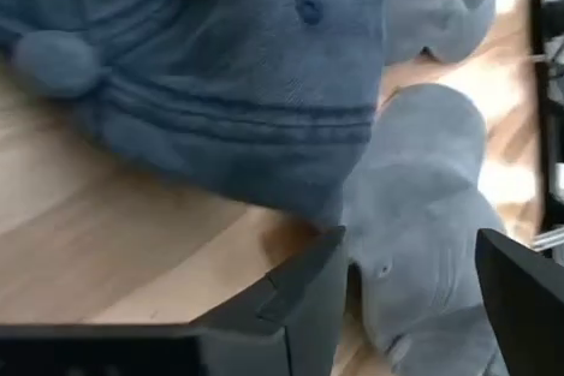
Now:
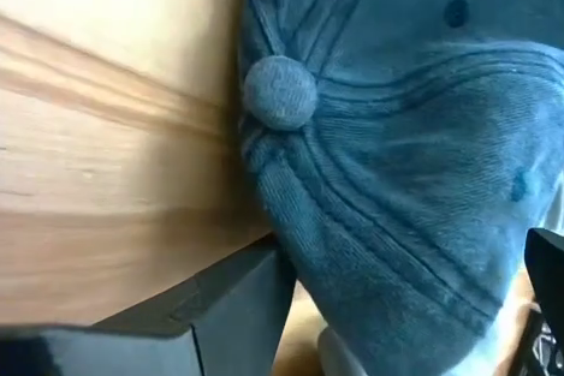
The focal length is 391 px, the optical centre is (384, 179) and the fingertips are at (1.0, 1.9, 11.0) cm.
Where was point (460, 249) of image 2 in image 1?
[283, 96]
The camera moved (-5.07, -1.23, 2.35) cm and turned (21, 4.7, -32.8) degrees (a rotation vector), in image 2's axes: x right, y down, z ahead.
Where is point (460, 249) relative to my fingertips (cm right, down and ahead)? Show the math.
In image 1: (283, 96)
Lens distortion: small
Without the rotation = (283, 96) rotated by (-21, -4.7, 32.8) degrees = (275, 183)
Parallax in x = 275 - 460 = -185 px
Pixels from centre = 275 - 384 = -109 px
Depth = (focal length * move right - pixels from centre * move ahead) / parallax = (391 * (-5.07) - (-109) * 2.35) / (-185) = (-1982.37 - (-256.15)) / (-185) = -1726.22 / (-185) = 9.3 cm
Right of the camera = (x - centre x) * depth / focal length = (460 - 384) * 9.3 / 391 = 1.8 cm
Down from the camera = (y - centre y) * depth / focal length = (249 - 179) * 9.3 / 391 = 1.7 cm
Offset = (right, down, depth) - fingertips = (1.8, 1.7, 9.3) - (1.0, 1.9, 11.0) = (0.8, -0.2, -1.7) cm
Between the fingers? yes
